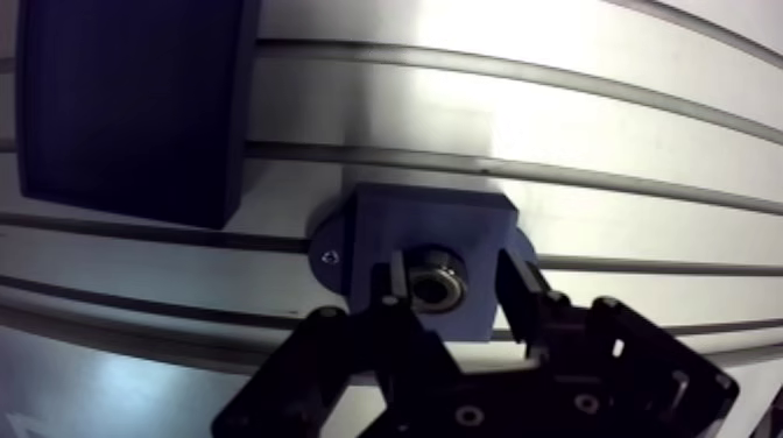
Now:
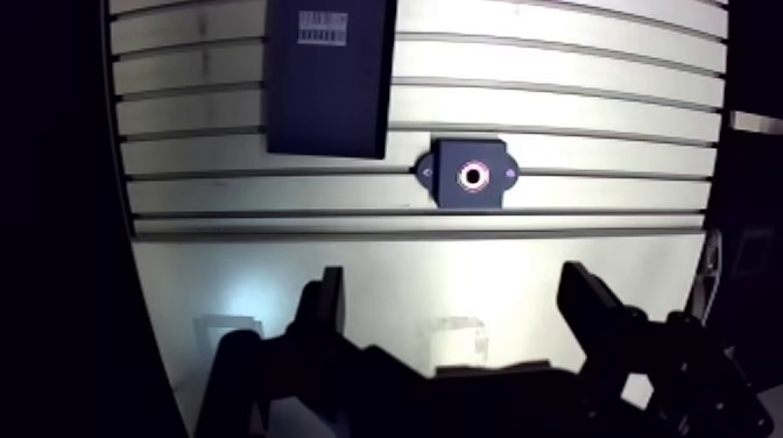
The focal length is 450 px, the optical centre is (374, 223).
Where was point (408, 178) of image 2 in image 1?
[294, 262]
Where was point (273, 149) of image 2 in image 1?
[29, 192]
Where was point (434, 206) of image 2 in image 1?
hidden
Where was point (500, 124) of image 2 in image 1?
[502, 159]
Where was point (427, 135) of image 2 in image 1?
[335, 173]
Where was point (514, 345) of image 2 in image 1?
out of view
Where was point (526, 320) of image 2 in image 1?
out of view
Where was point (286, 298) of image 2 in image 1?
[109, 420]
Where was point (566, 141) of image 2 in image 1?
[634, 205]
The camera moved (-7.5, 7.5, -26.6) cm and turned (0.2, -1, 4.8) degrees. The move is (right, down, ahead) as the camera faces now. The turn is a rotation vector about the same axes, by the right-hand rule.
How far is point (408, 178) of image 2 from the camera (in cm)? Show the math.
Same point in image 1: (294, 262)
Lens distortion: small
Without the rotation = (294, 262) rotated by (-0.2, 1, -4.8) degrees = (306, 270)
Parallax in x = 306 - 408 = -102 px
Pixels from centre = 306 - 374 = -68 px
Depth = (focal length · move right - pixels from centre · move ahead) / parallax = (450 · (-7.5) - (-68) · (-26.6)) / (-102) = (-3375 - 1808.8) / (-102) = -5183.8 / (-102) = 50.8 cm
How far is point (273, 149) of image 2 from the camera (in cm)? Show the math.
Same point in image 1: (29, 192)
Lens distortion: too large to triangulate
Estimated depth ≈ 45.7 cm
